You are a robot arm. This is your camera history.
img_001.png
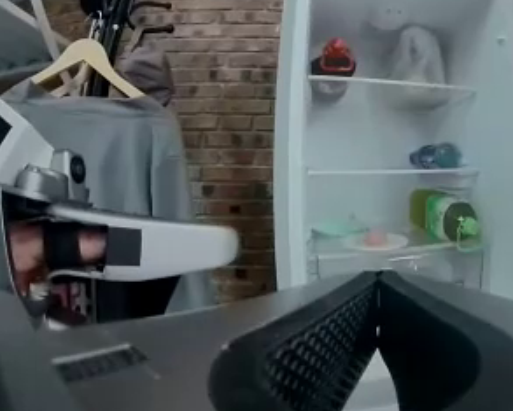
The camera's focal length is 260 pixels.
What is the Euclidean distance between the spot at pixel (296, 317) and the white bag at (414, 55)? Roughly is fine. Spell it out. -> seventy-four centimetres
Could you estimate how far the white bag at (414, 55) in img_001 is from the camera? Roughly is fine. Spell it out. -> fifty-four centimetres
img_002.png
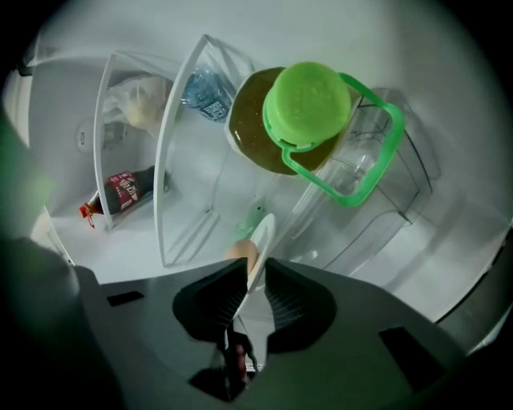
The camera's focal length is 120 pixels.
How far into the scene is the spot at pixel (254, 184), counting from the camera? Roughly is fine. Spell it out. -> forty-one centimetres
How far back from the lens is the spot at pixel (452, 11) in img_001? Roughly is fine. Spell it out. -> forty centimetres
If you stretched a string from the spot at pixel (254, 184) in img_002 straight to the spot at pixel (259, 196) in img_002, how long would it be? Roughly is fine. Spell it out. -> five centimetres
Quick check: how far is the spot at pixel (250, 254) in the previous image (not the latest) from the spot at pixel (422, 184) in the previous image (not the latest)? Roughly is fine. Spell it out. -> sixty-six centimetres
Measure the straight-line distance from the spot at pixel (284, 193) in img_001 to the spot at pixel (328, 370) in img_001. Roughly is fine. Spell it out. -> thirty-three centimetres
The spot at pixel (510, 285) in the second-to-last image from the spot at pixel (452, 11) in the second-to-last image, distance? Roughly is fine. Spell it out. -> sixty-seven centimetres
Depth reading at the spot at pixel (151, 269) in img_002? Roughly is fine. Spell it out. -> twenty-one centimetres
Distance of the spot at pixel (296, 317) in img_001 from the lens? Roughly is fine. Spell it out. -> eight centimetres
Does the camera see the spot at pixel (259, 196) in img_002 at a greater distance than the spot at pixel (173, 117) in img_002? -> yes
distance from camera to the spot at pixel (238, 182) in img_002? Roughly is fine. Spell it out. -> forty-one centimetres
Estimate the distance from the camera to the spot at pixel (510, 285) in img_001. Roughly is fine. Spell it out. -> thirty-eight centimetres
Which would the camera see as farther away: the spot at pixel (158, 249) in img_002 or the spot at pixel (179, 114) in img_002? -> the spot at pixel (179, 114) in img_002
